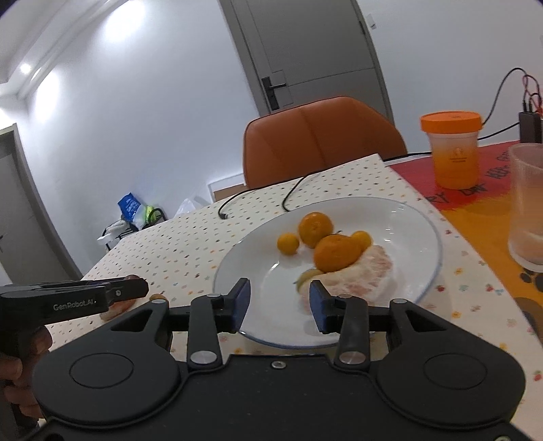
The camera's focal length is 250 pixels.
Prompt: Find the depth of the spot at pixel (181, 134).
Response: 65.3 in

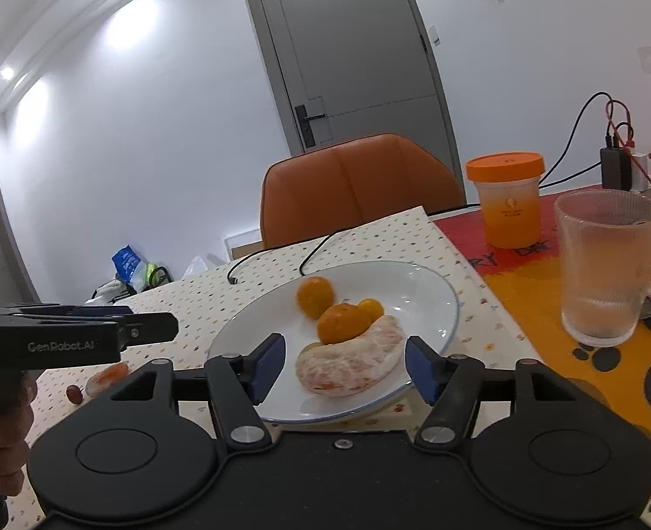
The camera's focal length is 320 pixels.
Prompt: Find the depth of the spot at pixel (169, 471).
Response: 1.7 in

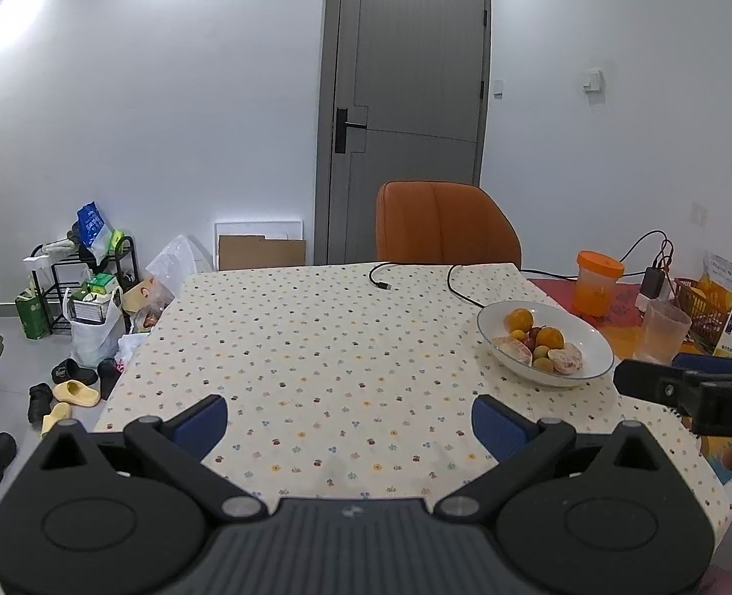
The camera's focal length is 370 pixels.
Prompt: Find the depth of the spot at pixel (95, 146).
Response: 57.3 in

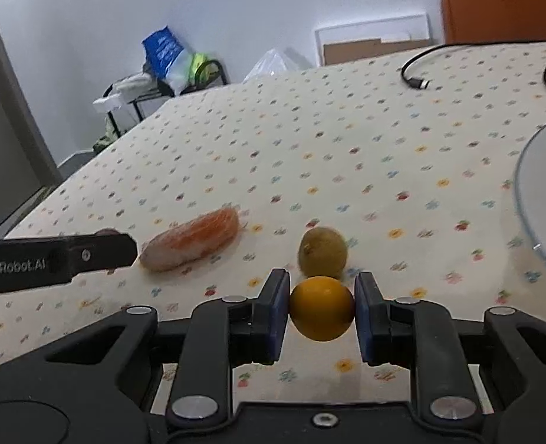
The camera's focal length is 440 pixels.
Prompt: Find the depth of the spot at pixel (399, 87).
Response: 15.9 in

